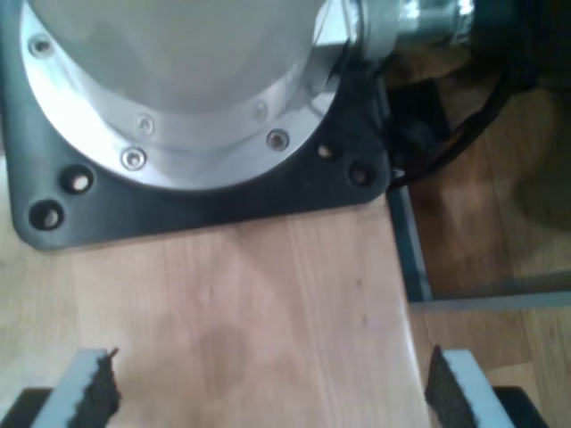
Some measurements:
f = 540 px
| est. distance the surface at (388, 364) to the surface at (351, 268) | 4.0 cm |
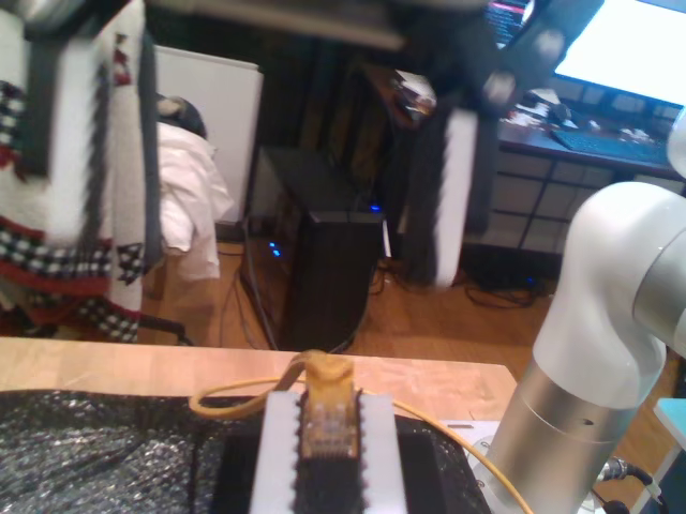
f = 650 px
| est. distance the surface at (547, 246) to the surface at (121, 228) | 183.3 cm |
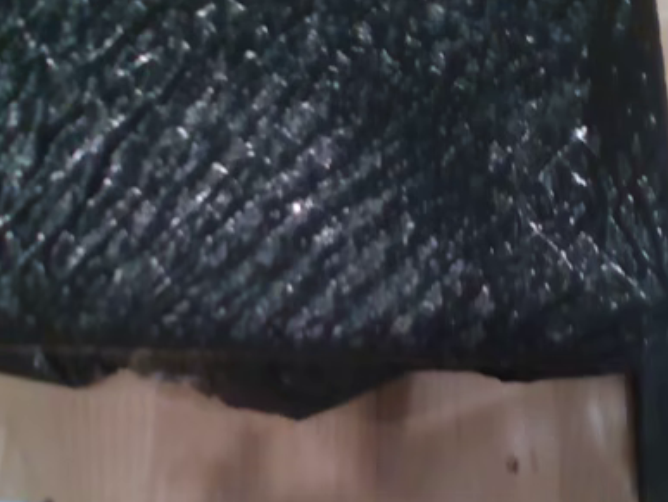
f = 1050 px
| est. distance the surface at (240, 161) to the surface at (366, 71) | 4.0 cm |
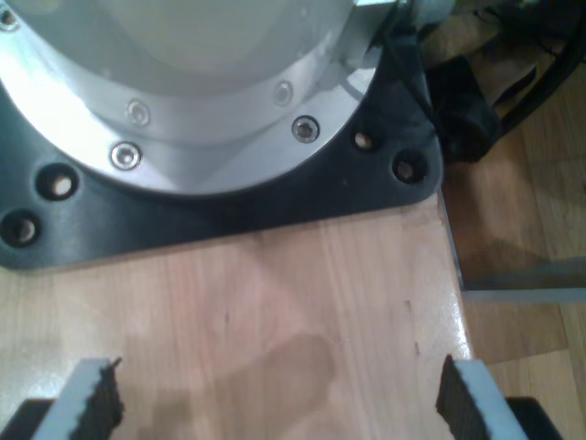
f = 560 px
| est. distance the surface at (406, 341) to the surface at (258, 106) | 10.2 cm |
